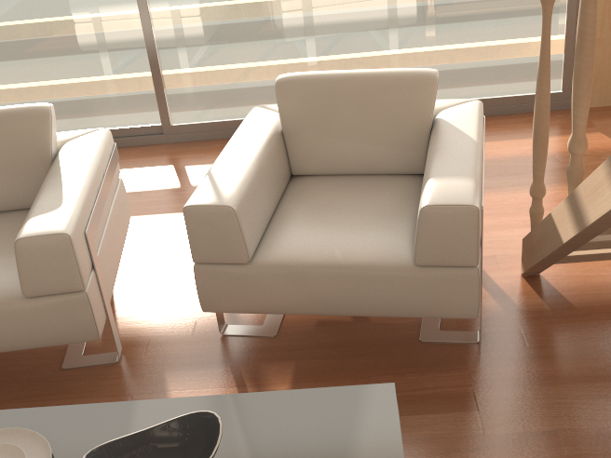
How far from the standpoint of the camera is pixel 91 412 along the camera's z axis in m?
2.10

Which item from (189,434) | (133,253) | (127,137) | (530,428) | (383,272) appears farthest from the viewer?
(127,137)

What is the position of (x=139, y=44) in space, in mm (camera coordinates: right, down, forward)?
(-859, -953, 4354)

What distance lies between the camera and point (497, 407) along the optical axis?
2407mm

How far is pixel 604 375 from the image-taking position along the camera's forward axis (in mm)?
2488

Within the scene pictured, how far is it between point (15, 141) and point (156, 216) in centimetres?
94

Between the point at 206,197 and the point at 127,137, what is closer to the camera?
the point at 206,197

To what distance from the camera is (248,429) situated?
6.51 ft

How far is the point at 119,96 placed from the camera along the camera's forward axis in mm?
4485

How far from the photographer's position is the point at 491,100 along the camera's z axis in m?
4.43

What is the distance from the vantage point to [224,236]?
2511 mm

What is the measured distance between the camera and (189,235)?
254cm

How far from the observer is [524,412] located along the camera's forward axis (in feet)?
7.79

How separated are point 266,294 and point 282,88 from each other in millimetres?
808

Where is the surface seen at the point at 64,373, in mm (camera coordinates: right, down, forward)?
(-812, 489, 2774)

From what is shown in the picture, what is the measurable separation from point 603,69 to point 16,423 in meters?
3.47

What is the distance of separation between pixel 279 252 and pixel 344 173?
0.56m

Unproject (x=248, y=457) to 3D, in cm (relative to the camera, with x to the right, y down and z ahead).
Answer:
(-13, 53, 190)

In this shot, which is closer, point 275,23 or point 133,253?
point 133,253

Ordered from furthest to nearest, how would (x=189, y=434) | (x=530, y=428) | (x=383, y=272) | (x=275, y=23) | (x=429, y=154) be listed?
(x=275, y=23), (x=429, y=154), (x=383, y=272), (x=530, y=428), (x=189, y=434)

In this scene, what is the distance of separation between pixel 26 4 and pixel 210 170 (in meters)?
2.13

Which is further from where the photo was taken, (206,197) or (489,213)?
(489,213)

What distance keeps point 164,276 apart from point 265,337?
0.64m
